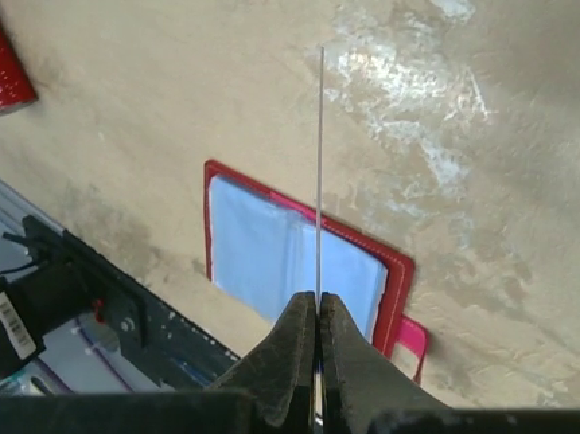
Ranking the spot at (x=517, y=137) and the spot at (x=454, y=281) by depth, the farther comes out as the spot at (x=454, y=281).
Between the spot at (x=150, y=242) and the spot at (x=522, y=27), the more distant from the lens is the spot at (x=150, y=242).
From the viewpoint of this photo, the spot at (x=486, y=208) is 24.1 centimetres away.
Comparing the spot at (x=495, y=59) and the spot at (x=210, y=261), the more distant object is the spot at (x=210, y=261).
